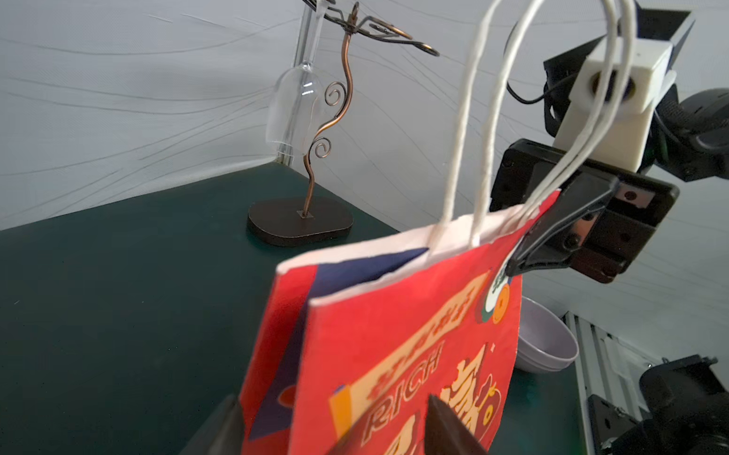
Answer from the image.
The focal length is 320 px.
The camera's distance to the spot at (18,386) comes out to 23.5 centimeters.
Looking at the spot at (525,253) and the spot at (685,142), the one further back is the spot at (685,142).
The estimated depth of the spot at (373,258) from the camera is 8.2 centimeters.
